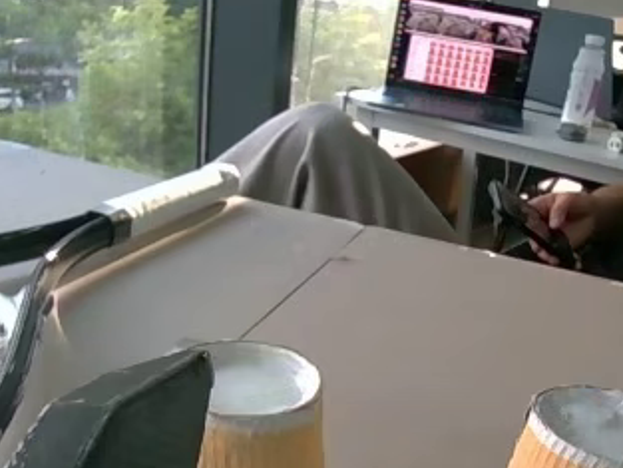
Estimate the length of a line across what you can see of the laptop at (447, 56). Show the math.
Physical span: about 29.8 cm
Opposite edges: (390, 46), (531, 72)
Apparent span = sqrt((531 - 390)^2 + (72 - 46)^2) = 143 px
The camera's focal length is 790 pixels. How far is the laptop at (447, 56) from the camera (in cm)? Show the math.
Depth = focal length * physical span / apparent span = 790 * 29.8 / 143 = 164.6 cm
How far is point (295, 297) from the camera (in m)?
0.548
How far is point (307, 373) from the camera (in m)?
0.278
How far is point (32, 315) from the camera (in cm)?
41.1
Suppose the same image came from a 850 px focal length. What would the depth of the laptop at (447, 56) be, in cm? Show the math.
Depth = focal length * physical span / apparent span = 850 * 29.8 / 143 = 177.1 cm
